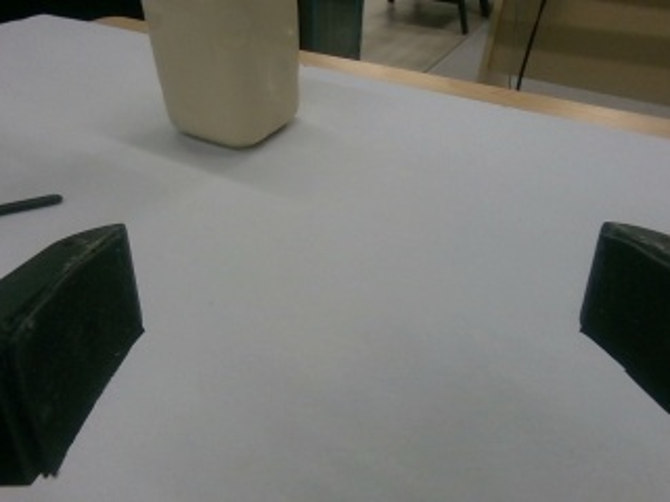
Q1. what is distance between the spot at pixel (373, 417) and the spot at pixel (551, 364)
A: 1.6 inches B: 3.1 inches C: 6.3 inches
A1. B

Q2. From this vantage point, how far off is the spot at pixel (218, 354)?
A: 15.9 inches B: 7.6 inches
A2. B

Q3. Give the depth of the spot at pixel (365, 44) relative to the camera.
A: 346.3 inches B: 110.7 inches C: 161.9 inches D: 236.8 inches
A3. B

